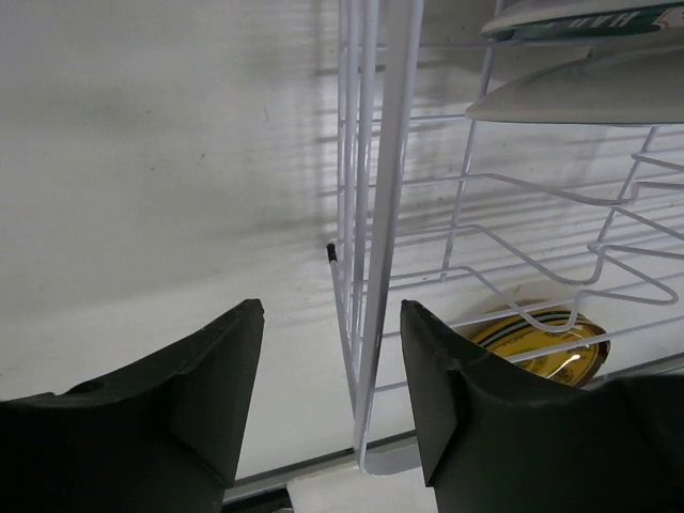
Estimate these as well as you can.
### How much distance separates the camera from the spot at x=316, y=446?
0.393 m

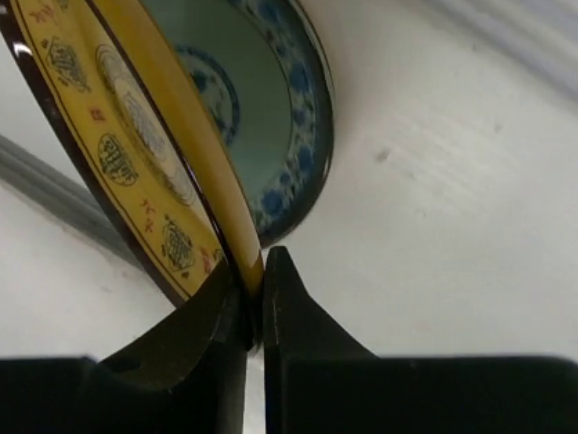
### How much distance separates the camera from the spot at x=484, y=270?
0.249 m

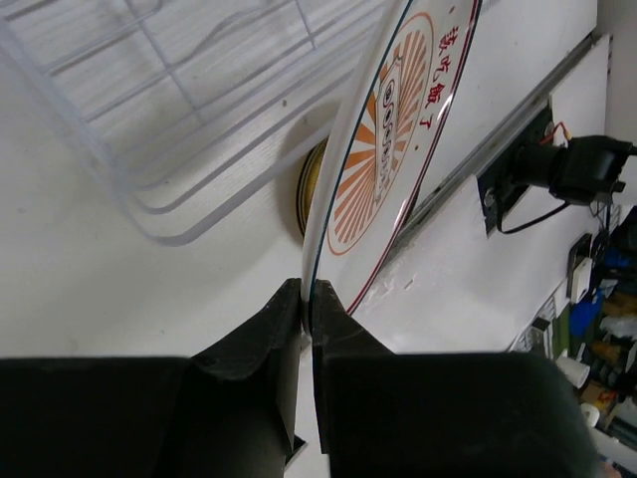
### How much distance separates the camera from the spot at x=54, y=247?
0.259 m

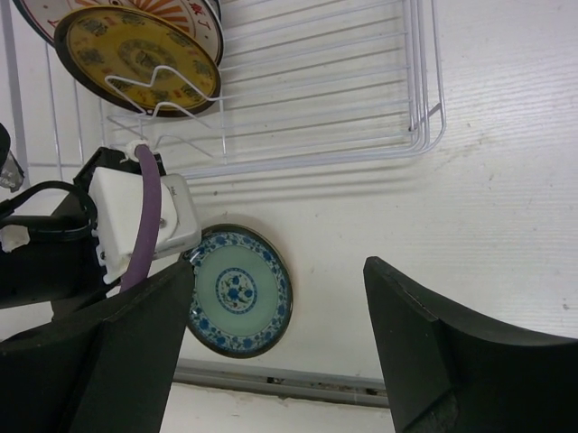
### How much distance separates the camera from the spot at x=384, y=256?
0.360 m

